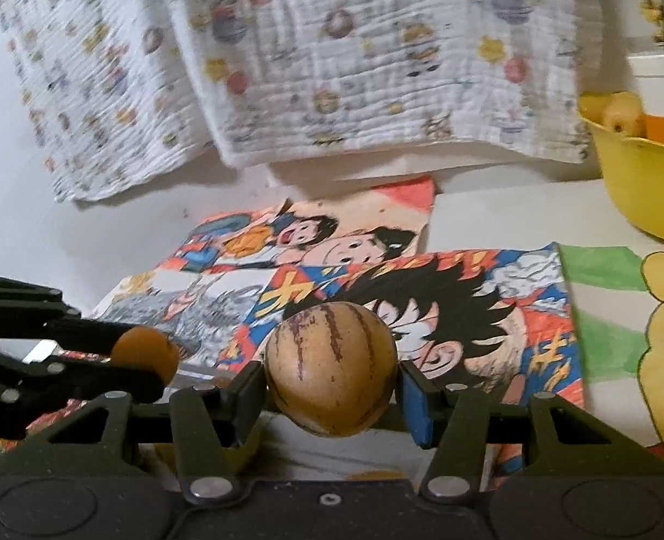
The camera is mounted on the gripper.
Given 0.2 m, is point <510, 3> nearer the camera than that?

no

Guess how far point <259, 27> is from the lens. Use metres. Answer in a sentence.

The estimated depth of point <259, 27> from the camera is 0.399 m.

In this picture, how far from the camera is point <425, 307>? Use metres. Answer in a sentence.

Seen from the camera, point <425, 307> lies at a depth of 0.294 m.

